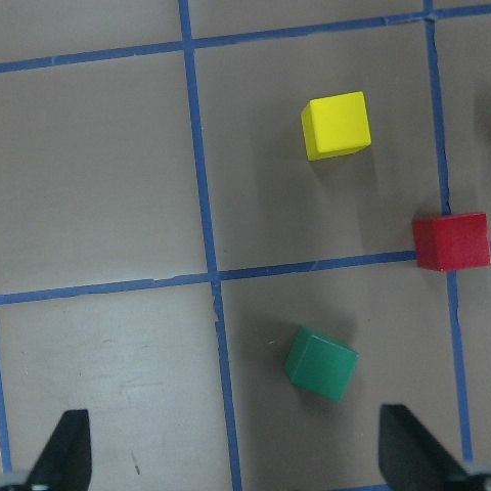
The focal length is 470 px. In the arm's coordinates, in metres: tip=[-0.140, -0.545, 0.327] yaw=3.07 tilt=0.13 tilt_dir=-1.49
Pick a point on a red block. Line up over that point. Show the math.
Red block: pixel (451, 242)
Spot straight below the gripper: (216, 308)
Error right in the picture ~ 0.214 m
Error up in the picture ~ 0.060 m
Picture right, in the arm's axes = (cos(yaw), sin(yaw)) = (cos(3.07), sin(3.07)) = (-0.997, 0.072)
Picture up, in the arm's axes = (-sin(yaw), cos(yaw)) = (-0.072, -0.997)
Move = error right * picture right + error up * picture up = 0.214 * (-0.997, 0.072) + 0.060 * (-0.072, -0.997) = (-0.218, -0.044) m
New position = tip + move = (-0.140, -0.545) + (-0.218, -0.044) = (-0.358, -0.589) m
Distance to move = sqrt((-0.218)**2 + (-0.044)**2) = 0.222 m
Lined up before the move (within 0.02 m)? 0.222 >= 0.02, so no
